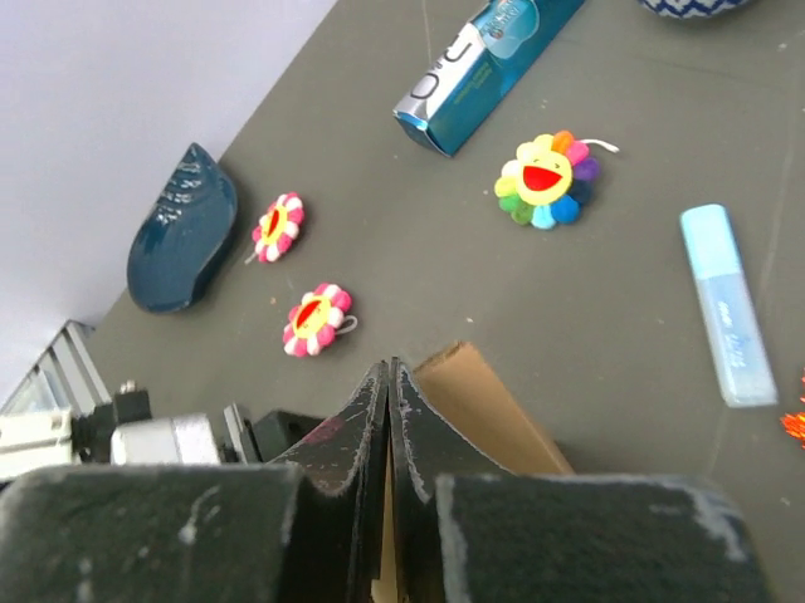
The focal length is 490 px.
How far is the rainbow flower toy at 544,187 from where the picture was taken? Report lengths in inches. 13.6
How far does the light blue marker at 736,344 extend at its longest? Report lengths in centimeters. 11.6
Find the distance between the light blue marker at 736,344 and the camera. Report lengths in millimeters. 259
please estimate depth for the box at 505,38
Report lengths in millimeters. 392
